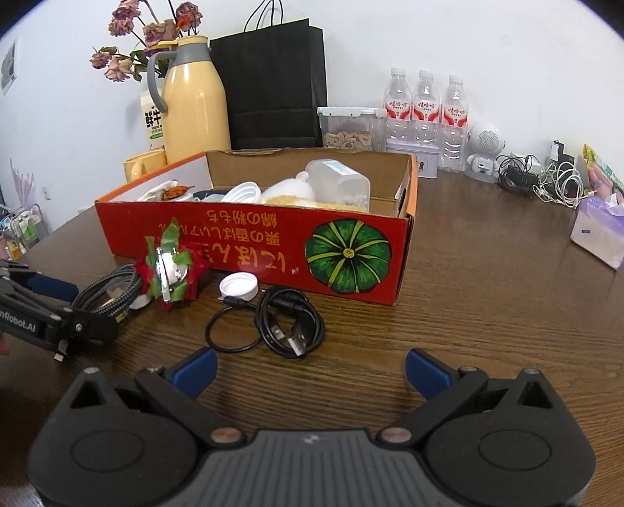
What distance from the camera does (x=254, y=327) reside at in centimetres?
19.5

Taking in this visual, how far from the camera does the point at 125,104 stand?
27.17 inches

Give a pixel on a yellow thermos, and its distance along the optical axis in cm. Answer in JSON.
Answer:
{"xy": [195, 113], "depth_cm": 44.2}

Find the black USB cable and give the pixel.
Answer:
(289, 324)

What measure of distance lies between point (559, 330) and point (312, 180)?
0.280 m

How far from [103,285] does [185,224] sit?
0.110 metres

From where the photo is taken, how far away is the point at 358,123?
18.79 inches

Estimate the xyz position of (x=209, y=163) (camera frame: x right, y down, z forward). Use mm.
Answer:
(-170, -195, 430)

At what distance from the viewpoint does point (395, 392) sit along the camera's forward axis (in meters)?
0.149

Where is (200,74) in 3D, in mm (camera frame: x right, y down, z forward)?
(-211, -388, 410)

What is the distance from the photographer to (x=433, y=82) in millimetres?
480

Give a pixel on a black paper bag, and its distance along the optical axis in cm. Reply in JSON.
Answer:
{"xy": [273, 82], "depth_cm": 48.9}

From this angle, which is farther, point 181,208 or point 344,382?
point 181,208

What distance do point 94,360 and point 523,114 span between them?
82.9cm

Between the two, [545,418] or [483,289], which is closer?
[545,418]

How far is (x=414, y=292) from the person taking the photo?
220 mm

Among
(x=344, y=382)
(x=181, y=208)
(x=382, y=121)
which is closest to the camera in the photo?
(x=344, y=382)

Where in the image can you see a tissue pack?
(599, 234)

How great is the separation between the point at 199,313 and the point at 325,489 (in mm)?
187

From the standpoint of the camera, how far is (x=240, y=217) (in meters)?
0.199

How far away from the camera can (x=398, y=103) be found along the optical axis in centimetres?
50.4

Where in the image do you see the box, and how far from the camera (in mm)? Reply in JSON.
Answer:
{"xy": [254, 242], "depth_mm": 209}
